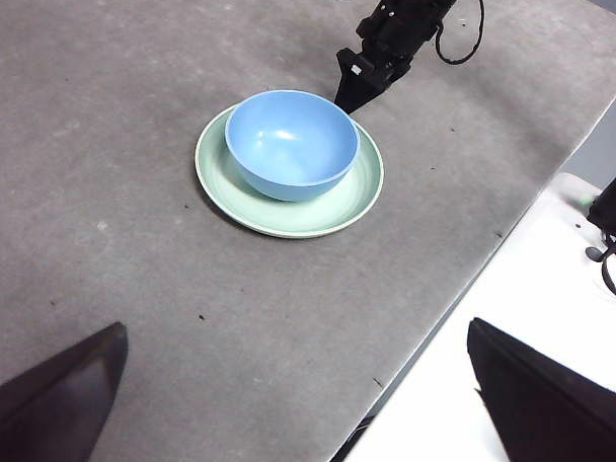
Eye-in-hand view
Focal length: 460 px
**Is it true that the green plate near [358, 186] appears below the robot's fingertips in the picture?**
No.

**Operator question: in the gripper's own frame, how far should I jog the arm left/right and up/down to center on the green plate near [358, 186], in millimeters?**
63 mm right, then 68 mm down.

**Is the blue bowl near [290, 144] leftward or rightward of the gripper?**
Left.

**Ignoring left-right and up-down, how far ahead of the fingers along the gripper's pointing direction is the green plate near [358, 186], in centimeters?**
37.7 cm.

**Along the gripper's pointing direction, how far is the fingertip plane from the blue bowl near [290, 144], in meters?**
0.415 m.

